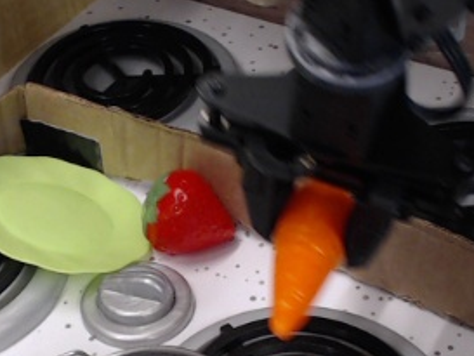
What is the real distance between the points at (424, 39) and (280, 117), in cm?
7.0
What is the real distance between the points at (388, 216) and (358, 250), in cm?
3.0
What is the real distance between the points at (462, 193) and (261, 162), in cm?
7.3
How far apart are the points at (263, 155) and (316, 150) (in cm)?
2.5
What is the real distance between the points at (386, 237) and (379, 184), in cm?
2.3
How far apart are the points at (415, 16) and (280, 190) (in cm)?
12.0
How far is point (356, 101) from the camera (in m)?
0.34
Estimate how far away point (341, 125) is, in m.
0.35
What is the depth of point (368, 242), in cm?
39.4
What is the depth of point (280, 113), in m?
0.37
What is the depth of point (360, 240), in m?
0.40
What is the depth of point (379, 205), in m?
0.37
